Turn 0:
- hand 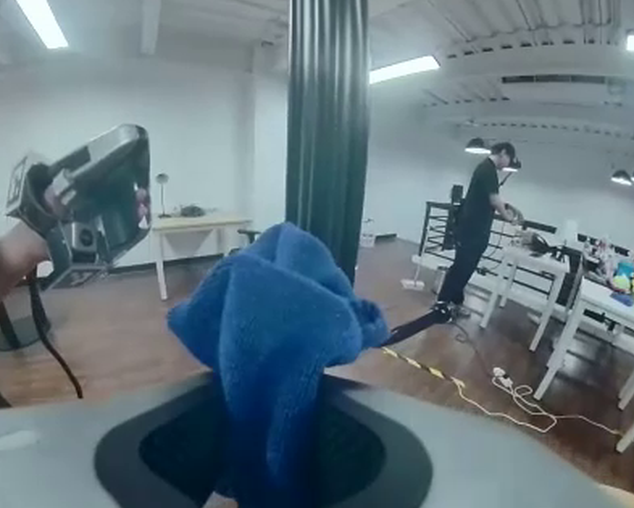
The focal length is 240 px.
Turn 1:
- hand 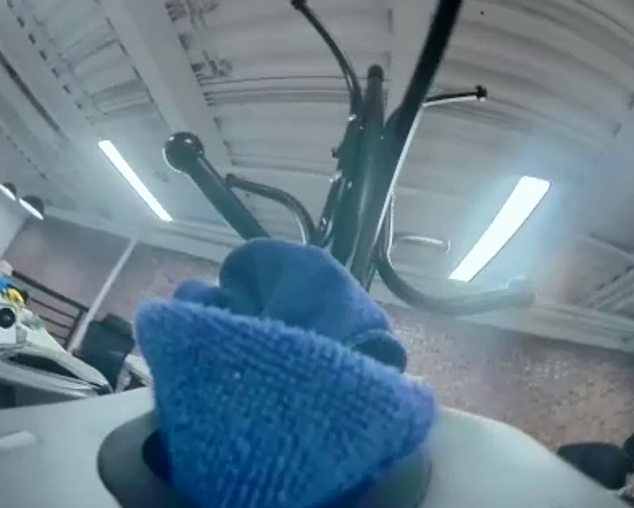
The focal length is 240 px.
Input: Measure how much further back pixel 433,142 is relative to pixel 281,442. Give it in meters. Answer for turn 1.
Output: 1.64 metres
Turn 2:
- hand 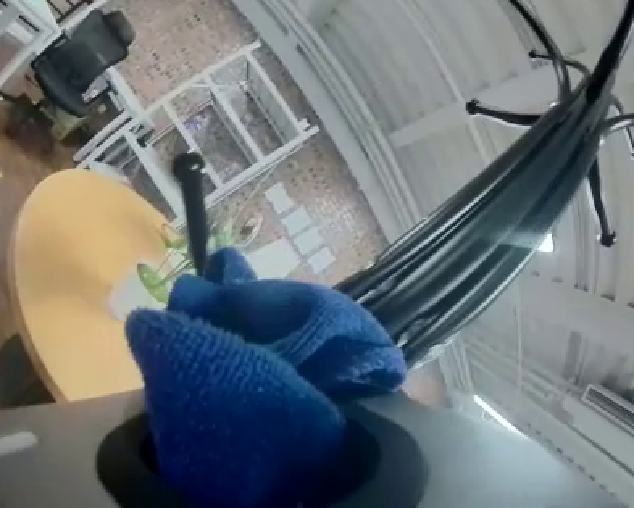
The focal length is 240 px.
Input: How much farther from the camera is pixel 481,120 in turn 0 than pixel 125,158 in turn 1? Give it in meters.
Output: 2.38 metres
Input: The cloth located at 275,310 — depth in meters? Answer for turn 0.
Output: 0.08 metres
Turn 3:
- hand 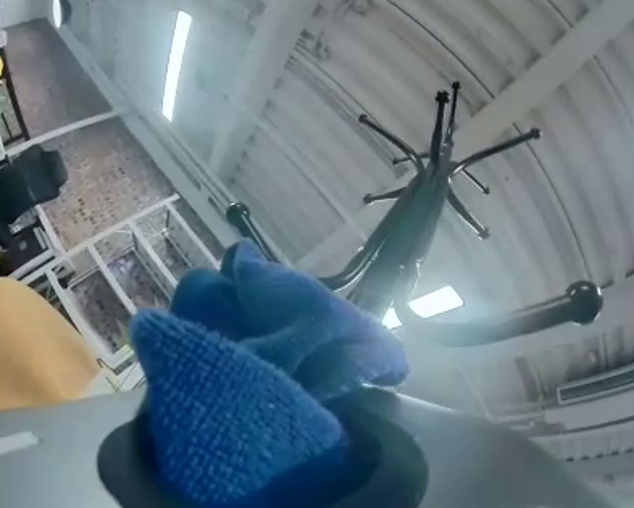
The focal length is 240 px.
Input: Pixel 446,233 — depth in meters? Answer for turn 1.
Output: 2.47 metres
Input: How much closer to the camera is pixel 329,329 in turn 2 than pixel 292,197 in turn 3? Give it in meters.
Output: 2.65 metres
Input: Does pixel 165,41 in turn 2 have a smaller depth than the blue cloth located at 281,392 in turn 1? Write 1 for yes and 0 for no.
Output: 0
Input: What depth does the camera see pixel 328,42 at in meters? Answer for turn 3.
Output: 1.62 metres
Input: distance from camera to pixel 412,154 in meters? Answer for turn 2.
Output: 2.65 metres
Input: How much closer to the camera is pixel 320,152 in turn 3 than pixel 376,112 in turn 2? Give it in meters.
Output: 0.40 metres
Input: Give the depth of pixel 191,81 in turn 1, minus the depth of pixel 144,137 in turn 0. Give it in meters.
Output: 1.30 metres
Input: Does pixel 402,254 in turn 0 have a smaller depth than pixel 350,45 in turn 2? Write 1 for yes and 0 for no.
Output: 0
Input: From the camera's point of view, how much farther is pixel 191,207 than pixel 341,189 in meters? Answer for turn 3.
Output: 0.51 metres
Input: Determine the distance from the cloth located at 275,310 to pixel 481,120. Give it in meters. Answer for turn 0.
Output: 5.75 metres
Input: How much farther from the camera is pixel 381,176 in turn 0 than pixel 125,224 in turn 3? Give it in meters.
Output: 2.80 metres
